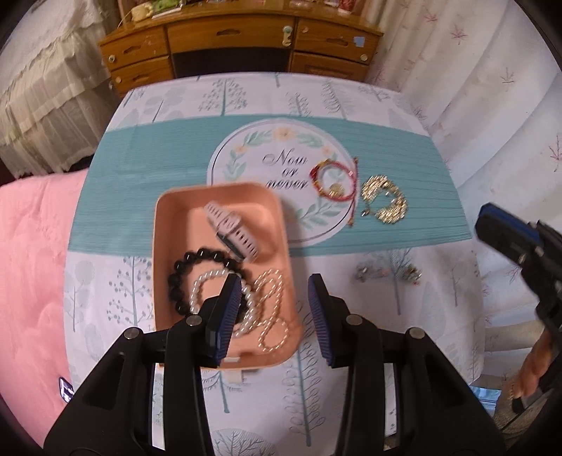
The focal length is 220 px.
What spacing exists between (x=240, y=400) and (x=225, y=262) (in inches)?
6.16

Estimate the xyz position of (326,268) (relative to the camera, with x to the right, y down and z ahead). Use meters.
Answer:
(0.056, 0.054, 0.233)

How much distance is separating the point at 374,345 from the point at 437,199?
34.0cm

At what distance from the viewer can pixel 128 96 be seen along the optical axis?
0.334 metres

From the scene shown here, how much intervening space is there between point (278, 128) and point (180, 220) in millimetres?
197

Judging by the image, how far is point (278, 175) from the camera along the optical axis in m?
0.274

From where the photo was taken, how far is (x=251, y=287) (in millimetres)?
216

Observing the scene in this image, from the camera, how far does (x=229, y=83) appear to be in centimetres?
35.2

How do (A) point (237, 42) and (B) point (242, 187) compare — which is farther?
(A) point (237, 42)

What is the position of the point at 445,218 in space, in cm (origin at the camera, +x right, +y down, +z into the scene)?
(28.2, -0.4, 27.6)

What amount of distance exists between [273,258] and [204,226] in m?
0.087

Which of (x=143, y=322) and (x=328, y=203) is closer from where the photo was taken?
(x=143, y=322)

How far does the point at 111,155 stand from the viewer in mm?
270

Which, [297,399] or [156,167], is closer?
[297,399]

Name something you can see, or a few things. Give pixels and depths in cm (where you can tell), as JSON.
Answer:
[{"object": "red cord bracelet", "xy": [334, 178]}, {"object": "pearl strand", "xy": [203, 284]}, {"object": "gold chain bracelet", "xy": [384, 203]}, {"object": "peach tray", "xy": [169, 224], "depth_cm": 21.4}, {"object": "pink quilt", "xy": [31, 262]}, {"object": "white hair clip", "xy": [233, 228], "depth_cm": 18.0}]

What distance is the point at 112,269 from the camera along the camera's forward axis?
207 mm

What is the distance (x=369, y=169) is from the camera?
29.4cm

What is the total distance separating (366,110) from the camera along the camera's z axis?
1.162 ft
